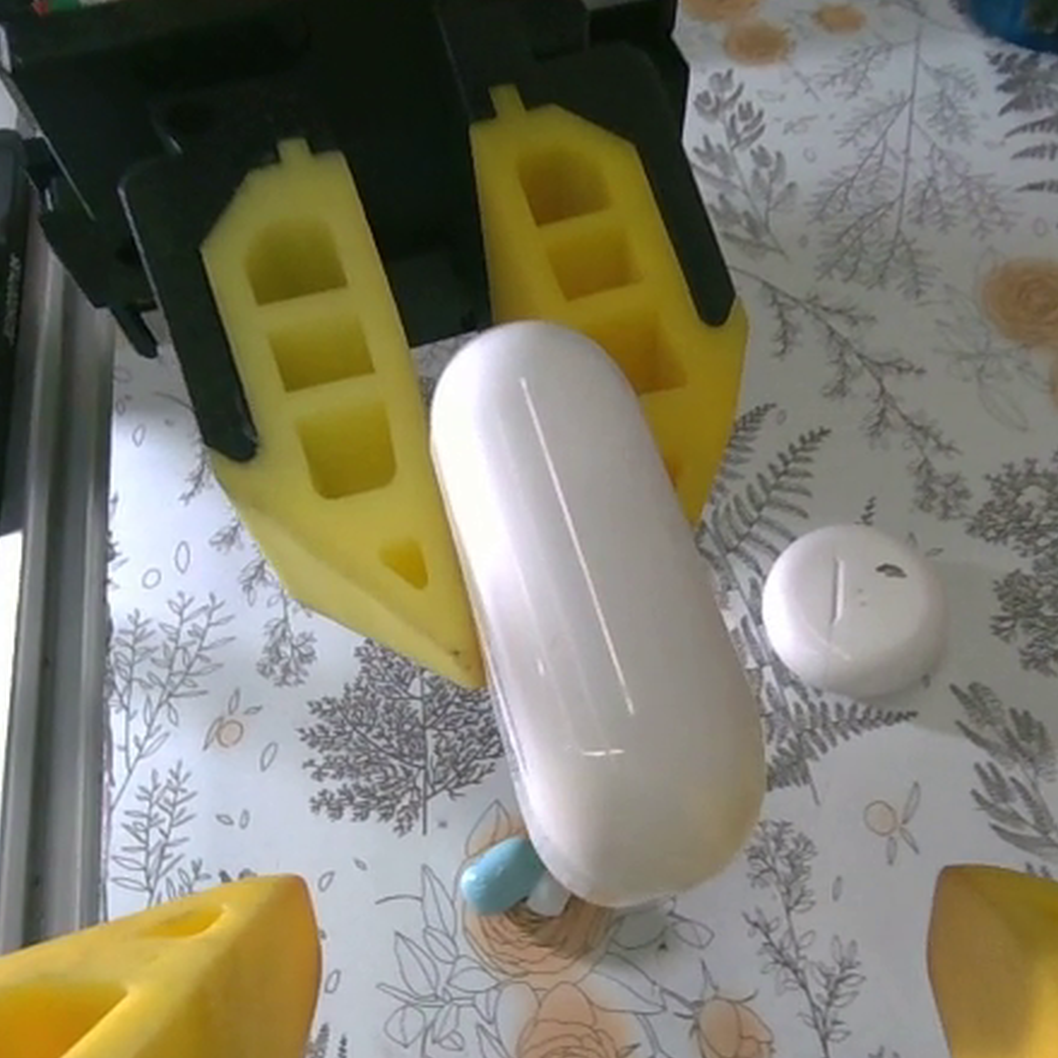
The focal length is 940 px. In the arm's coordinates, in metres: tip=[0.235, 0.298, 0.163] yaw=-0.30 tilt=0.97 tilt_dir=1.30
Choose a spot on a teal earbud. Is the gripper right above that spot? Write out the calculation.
Teal earbud: pixel (498, 876)
Spot straight below the gripper: (624, 917)
Gap right in the image ≈ -0.036 m
Gap up in the image ≈ 0.033 m
Image right, in the arm's axes = (cos(yaw), sin(yaw)) = (cos(-0.30), sin(-0.30)) = (0.955, -0.296)
Image up, in the arm's axes = (-sin(yaw), cos(yaw)) = (0.296, 0.955)
Move = gap right × image right + gap up × image up = -0.036 × (0.955, -0.296) + 0.033 × (0.296, 0.955) = (-0.025, 0.042) m
New position = tip + move = (0.235, 0.298) + (-0.025, 0.042) = (0.210, 0.340) m
Length of the move = √((-0.025)² + 0.042²) = 0.049 m
Lined up (within 0.02 m)? 0.049 ≥ 0.02, so no
